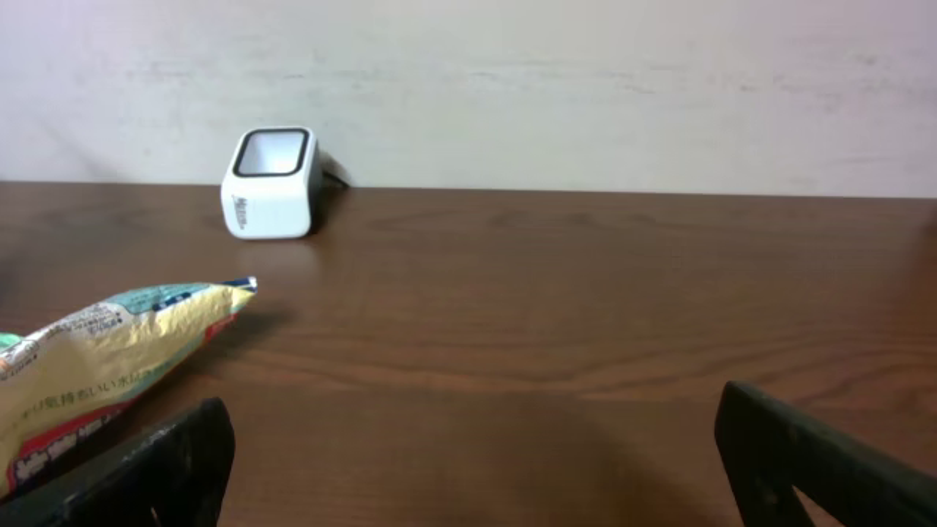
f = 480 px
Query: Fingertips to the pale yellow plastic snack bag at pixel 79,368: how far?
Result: About 0.255 m
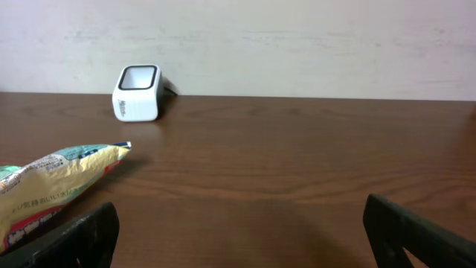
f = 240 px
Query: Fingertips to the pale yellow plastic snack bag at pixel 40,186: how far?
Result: About 0.255 m
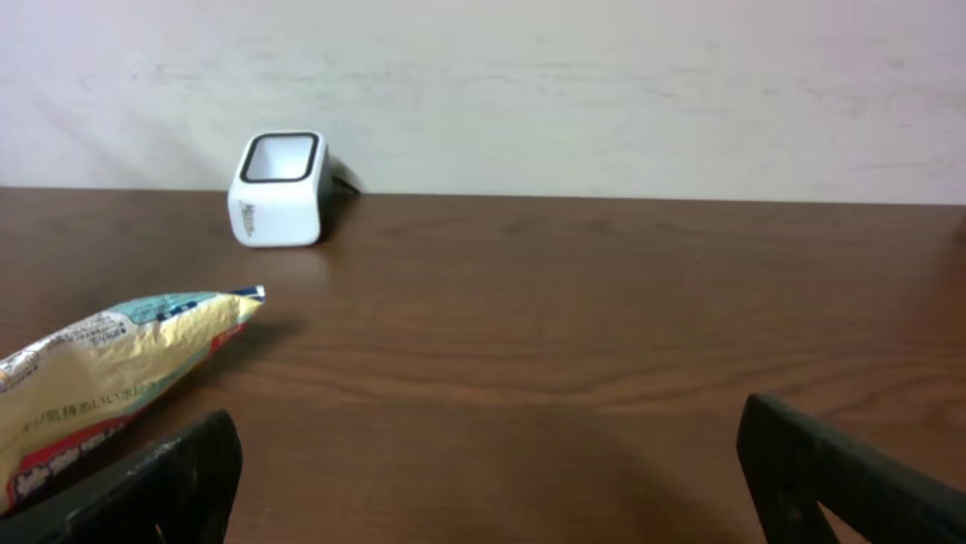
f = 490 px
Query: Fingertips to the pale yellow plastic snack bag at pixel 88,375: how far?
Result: About 0.255 m
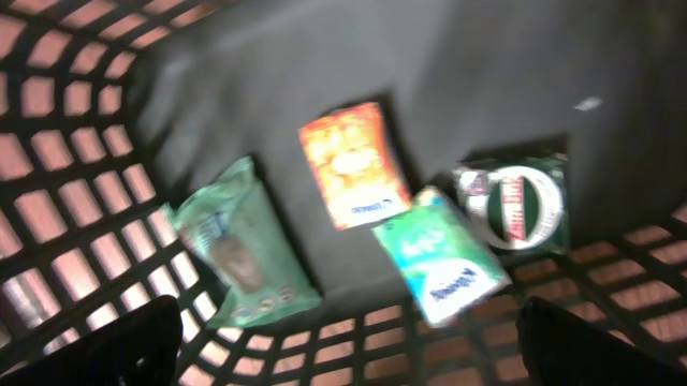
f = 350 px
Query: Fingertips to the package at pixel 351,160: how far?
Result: About 0.138 m
